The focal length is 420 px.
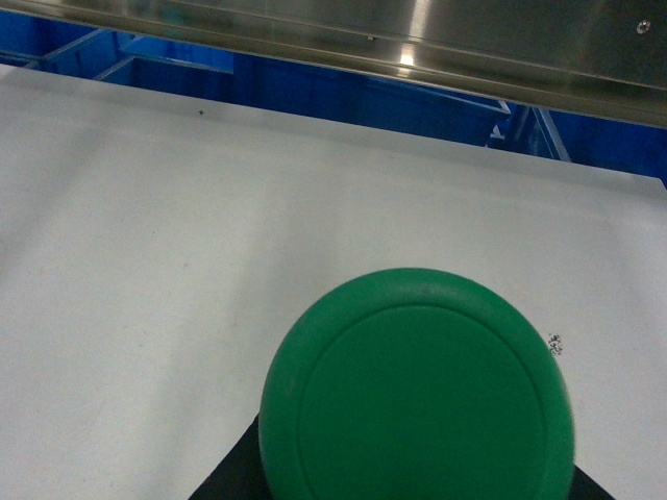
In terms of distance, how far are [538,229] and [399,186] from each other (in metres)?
0.14

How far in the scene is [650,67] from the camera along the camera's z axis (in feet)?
1.11

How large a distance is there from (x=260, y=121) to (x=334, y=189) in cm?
12.2

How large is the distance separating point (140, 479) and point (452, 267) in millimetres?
264

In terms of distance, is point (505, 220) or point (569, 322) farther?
point (505, 220)

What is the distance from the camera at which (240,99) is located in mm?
708

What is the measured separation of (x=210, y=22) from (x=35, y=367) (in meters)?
0.30

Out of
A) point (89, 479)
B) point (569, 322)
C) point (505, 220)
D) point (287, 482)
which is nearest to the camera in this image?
point (287, 482)

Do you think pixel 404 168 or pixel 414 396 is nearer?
pixel 414 396

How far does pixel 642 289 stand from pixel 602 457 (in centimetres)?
16.7

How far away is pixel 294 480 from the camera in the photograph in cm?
6.6

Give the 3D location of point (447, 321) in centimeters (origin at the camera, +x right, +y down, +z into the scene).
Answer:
(1.7, 1.0, 6.9)

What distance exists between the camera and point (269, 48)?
370 mm

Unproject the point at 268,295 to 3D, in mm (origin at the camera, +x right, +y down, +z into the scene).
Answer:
(-55, 28, 313)

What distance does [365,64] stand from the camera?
1.205 ft

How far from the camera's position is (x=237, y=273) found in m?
0.32

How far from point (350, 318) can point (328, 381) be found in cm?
1.1

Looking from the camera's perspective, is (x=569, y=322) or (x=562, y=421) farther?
(x=569, y=322)

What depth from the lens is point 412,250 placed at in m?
0.36

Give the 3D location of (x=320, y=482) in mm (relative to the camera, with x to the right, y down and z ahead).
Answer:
(-3, 36, 66)

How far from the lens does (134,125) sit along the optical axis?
1.358 ft

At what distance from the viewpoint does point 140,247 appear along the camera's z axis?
32.6cm

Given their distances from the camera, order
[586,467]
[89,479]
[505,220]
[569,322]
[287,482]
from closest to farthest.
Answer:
[287,482], [89,479], [586,467], [569,322], [505,220]
